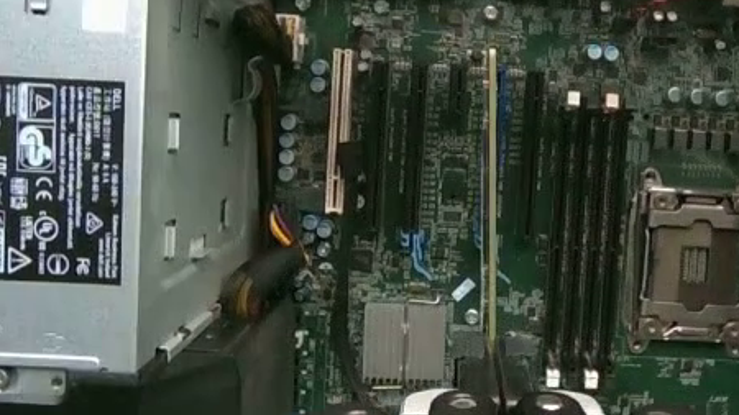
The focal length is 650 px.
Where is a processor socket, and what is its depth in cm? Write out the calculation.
Position in the image: (697, 264)
Endpoints: (689, 340), (698, 191)
Apparent size = √((698 − 689)² + (340 − 191)²) = 149 px
True size ≈ 8.2 cm
Distance from the camera = focal length × true size ÷ apparent size = 650 × 8.2 ÷ 149 = 35.8 cm
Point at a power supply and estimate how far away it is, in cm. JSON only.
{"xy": [46, 176], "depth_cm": 20.1}
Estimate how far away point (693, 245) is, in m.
0.353
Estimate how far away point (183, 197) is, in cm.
24.0
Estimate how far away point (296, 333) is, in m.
0.348
